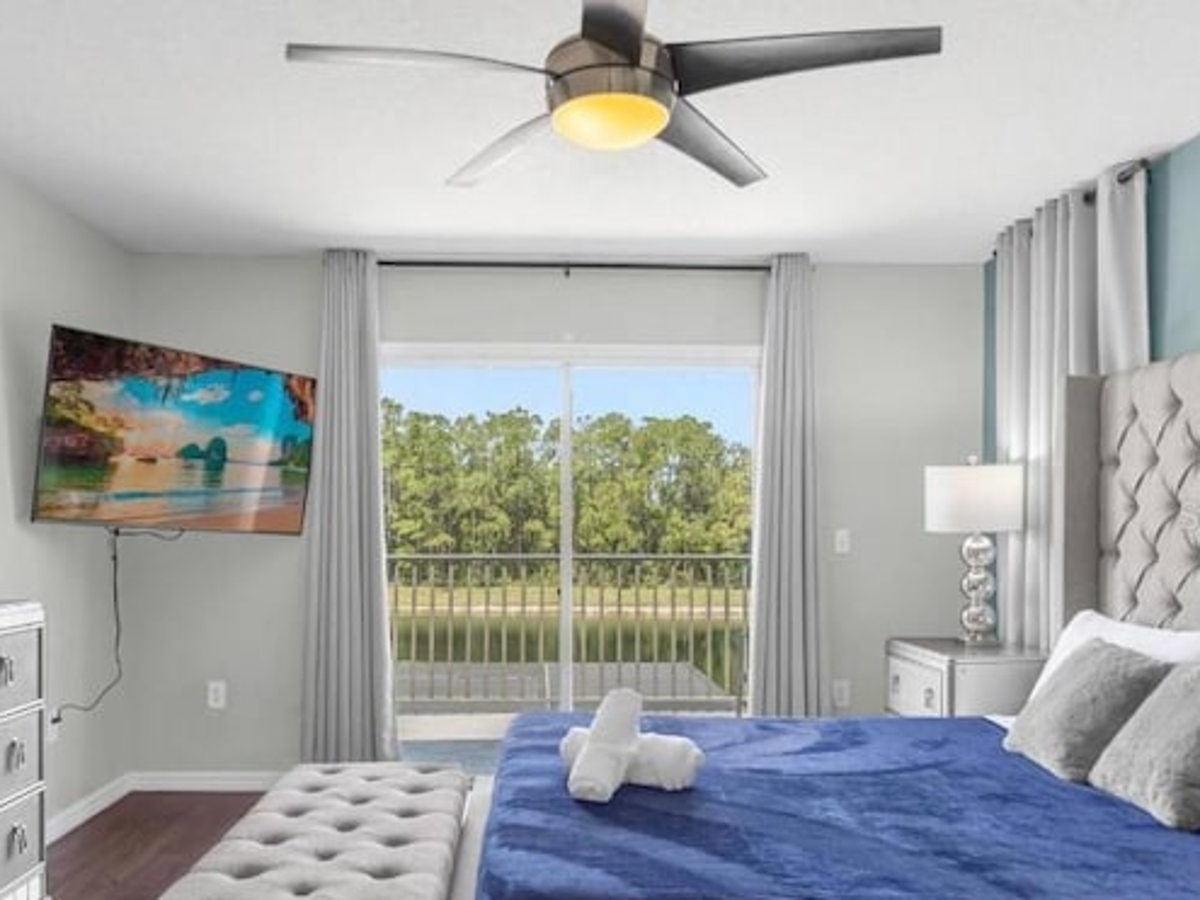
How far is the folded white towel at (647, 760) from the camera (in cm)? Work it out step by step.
Opposite edges: (559, 746), (700, 767)
Real size ≈ 35.0 cm
Size in the image = √((700 - 559)² + (767 - 746)²) = 143 px
Focal length ≈ 970 px
Depth = focal length × real size / size in the image = 970 × 35.0 / 143 = 237.4 cm
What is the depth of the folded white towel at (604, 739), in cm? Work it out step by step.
Opposite edges: (633, 689), (580, 801)
Real size ≈ 30.2 cm
Size in the image = √((633 - 580)² + (801 - 689)²) = 124 px
Depth = focal length × real size / size in the image = 970 × 30.2 / 124 = 236.2 cm
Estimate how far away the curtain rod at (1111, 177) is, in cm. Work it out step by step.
Opposite edges: (1082, 194), (1150, 162)
Real size ≈ 27.2 cm
Size in the image = √((1150 - 1082)² + (194 - 162)²) = 75 px
Depth = focal length × real size / size in the image = 970 × 27.2 / 75 = 351.8 cm
